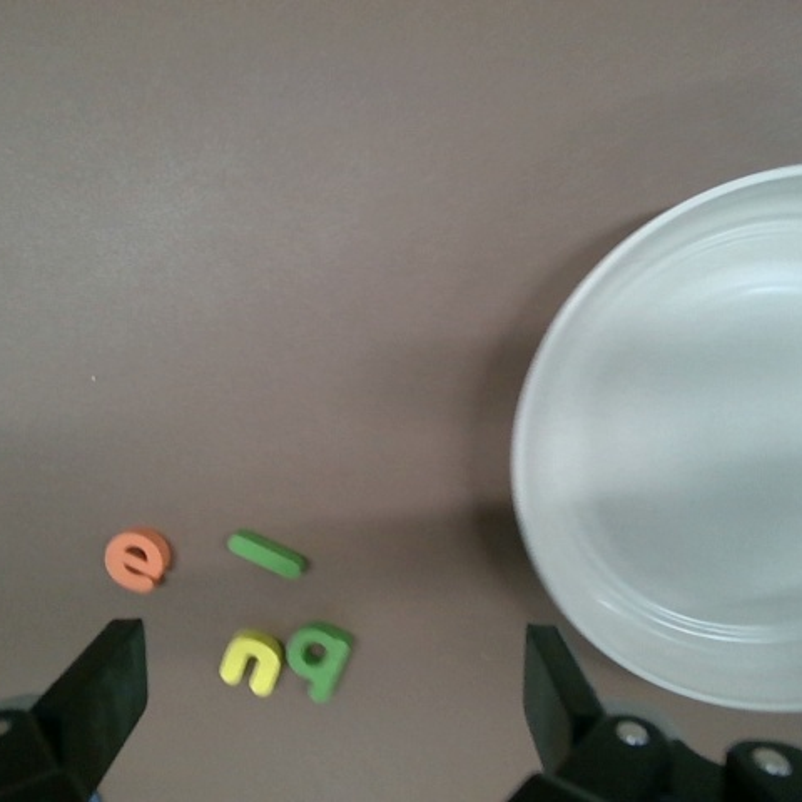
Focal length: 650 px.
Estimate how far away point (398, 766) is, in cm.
29.1
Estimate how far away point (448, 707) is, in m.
0.28
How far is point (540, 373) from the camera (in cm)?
22.6
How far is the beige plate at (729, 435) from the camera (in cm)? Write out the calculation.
Actual size ~ 19.0 cm
Edges: (712, 189), (712, 702)
Apparent size = 702 - 189 = 513 px
Depth = focal length * actual size / apparent size = 650 * 19.0 / 513 = 24.1 cm
